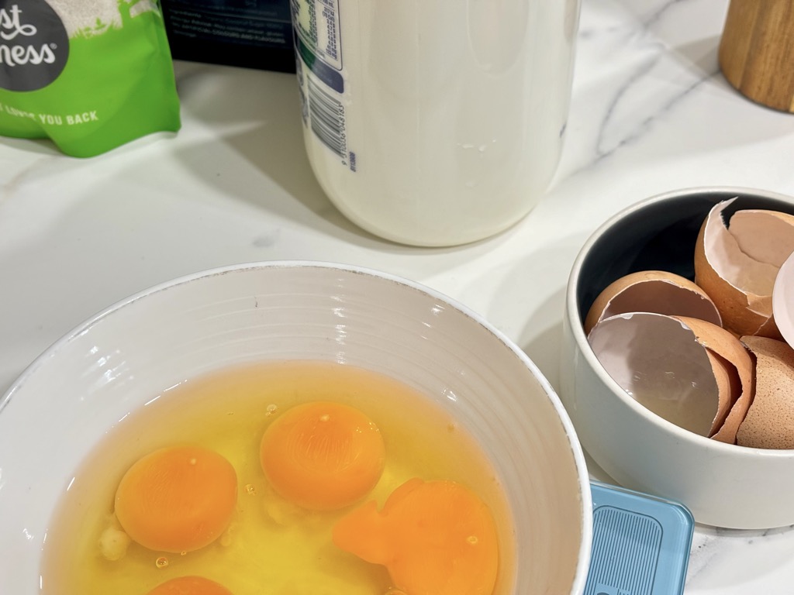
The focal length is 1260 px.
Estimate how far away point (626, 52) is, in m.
0.60
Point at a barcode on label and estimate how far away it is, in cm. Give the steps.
Location: (327, 119)
Endpoints: (310, 77), (343, 159)
Size in the image = sqrt((343 - 310)^2 + (159 - 77)^2) = 88 px
True size: about 3.2 cm
Depth = focal length * true size / size in the image = 1260 * 3.2 / 88 = 45.8 cm
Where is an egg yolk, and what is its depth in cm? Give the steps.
Location: (323, 455)
Endpoints: (260, 452), (384, 457)
Size in the image = sqrt((384 - 260)^2 + (457 - 452)^2) = 124 px
True size: about 4.1 cm
Depth = focal length * true size / size in the image = 1260 * 4.1 / 124 = 41.7 cm
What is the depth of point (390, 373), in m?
0.43
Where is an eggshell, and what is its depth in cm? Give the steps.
Location: (653, 297)
Endpoints: (594, 300), (708, 297)
Size in the image = sqrt((708 - 594)^2 + (300 - 297)^2) = 114 px
True size: about 3.9 cm
Depth = focal length * true size / size in the image = 1260 * 3.9 / 114 = 43.1 cm
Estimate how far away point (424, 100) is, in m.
0.43
